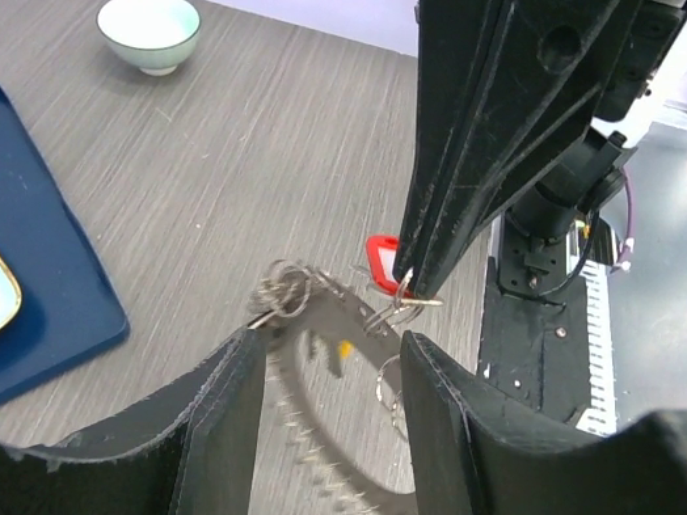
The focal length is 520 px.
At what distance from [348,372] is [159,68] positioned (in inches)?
16.20

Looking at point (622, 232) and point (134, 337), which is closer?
point (134, 337)

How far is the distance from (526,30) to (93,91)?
59.0cm

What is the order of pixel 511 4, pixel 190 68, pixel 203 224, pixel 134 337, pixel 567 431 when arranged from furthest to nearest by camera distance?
1. pixel 190 68
2. pixel 203 224
3. pixel 134 337
4. pixel 511 4
5. pixel 567 431

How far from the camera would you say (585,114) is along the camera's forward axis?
158mm

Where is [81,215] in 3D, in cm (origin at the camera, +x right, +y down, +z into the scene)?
(-24.8, -4.0, 48.7)

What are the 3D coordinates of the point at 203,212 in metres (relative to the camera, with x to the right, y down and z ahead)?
(-0.138, -0.044, 0.509)

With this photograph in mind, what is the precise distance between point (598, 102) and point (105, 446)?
0.15 meters

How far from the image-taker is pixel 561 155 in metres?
0.17

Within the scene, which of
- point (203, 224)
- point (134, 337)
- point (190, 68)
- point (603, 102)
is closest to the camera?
point (603, 102)

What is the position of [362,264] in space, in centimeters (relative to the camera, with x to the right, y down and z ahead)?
(1.8, 0.7, 50.1)

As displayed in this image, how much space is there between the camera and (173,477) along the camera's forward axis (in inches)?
2.60

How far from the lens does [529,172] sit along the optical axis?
0.540 feet

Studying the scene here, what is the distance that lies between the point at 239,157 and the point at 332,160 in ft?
0.33

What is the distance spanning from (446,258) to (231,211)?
0.40 meters

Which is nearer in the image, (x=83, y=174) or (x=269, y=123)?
(x=83, y=174)

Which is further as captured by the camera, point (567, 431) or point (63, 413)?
point (63, 413)

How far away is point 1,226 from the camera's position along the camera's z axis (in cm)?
46.6

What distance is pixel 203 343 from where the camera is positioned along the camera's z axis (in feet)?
1.42

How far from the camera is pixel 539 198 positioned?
50.5 cm

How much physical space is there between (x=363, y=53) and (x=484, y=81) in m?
0.62

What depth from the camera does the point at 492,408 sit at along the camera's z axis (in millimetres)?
86

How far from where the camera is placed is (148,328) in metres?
0.43
